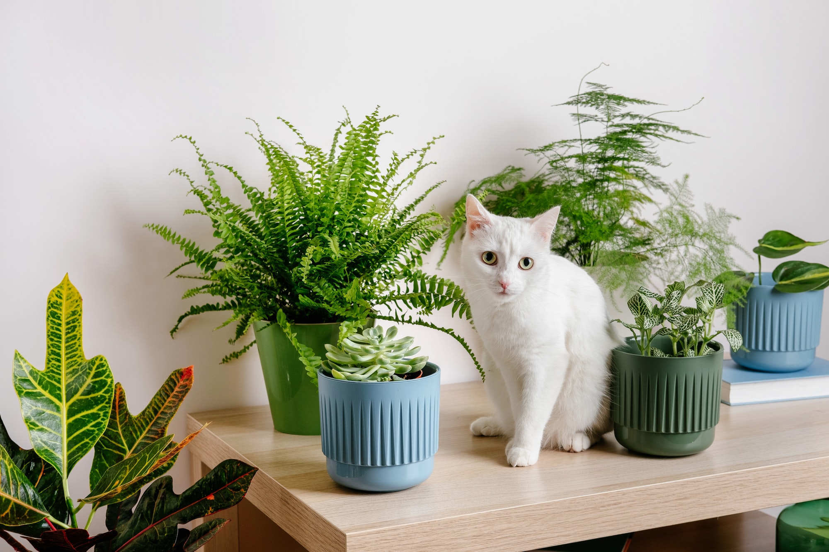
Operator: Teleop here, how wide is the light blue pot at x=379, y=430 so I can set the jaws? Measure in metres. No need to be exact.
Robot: 0.13
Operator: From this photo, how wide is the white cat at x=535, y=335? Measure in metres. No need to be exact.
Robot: 0.16
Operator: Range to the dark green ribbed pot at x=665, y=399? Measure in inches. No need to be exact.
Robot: 40
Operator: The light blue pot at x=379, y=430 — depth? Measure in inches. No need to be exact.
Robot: 36
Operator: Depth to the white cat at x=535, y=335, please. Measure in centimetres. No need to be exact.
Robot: 103
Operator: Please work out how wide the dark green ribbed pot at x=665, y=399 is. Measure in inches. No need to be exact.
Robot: 5
